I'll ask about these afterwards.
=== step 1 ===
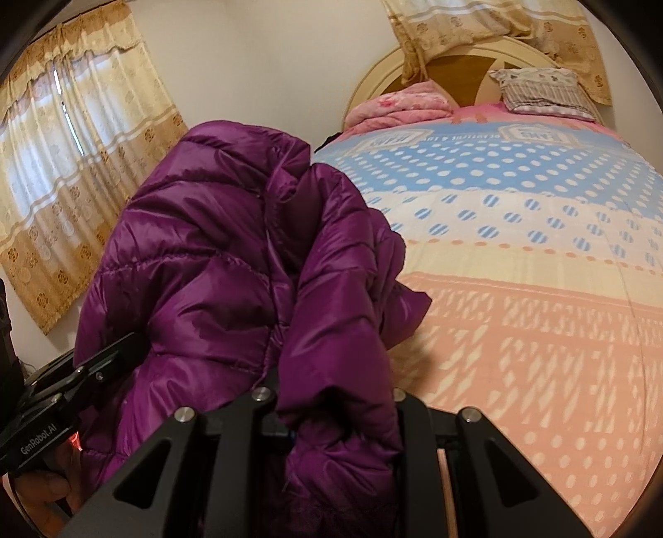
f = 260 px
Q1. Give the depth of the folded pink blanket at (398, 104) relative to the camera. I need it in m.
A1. 1.014 m

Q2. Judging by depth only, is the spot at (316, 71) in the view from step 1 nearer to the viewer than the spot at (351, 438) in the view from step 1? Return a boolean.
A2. False

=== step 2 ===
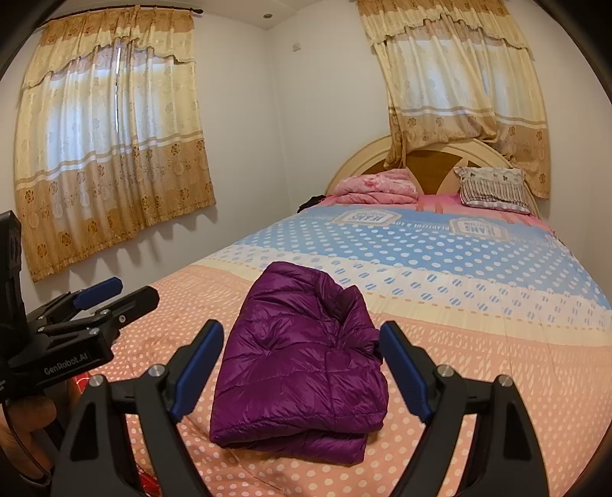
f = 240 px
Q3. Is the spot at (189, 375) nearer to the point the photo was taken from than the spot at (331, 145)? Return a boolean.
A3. True

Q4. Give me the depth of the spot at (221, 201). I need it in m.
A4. 1.885 m

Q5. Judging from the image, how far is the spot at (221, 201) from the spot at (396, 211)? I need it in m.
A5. 1.400 m

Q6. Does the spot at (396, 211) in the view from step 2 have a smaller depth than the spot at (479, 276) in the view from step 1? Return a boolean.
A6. False

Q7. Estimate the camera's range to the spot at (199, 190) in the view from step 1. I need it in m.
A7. 0.128 m

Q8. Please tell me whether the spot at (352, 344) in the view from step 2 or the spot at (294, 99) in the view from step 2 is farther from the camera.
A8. The spot at (294, 99) in the view from step 2

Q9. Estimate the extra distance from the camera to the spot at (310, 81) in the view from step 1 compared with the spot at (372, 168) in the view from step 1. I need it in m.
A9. 0.968 m

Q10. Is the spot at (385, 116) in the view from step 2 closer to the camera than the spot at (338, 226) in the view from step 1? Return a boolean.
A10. False

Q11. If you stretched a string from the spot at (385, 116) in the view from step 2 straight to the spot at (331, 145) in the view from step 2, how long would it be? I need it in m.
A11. 0.602 m

